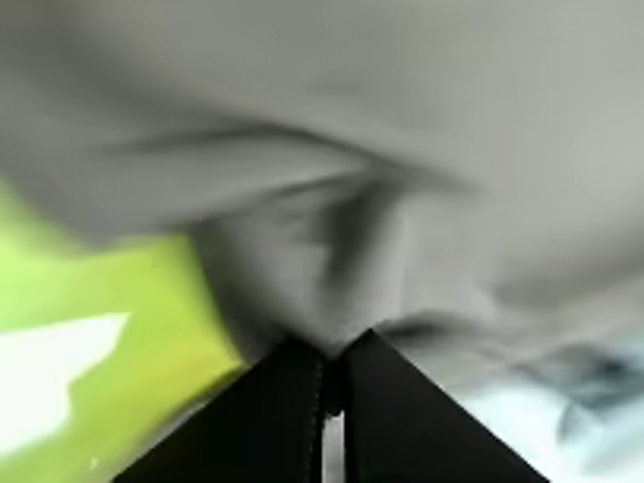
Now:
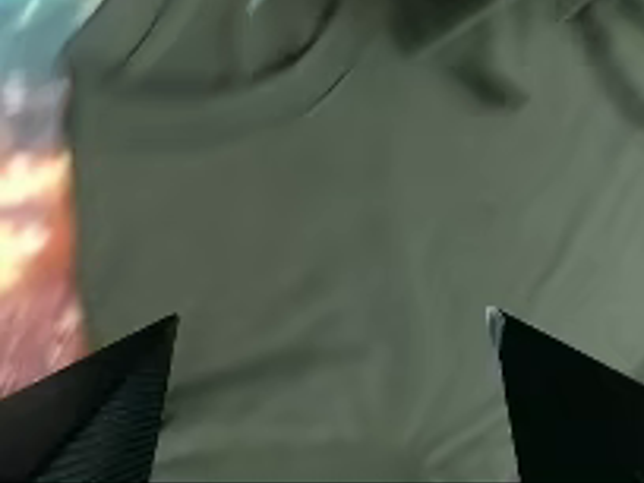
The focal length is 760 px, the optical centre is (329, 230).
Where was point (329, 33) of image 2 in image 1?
out of view
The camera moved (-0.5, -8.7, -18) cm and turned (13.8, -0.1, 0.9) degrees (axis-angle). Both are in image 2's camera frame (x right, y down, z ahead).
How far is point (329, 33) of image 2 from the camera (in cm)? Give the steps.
In image 1: out of view, so can't triangulate
Estimated depth ≈ 30.0 cm
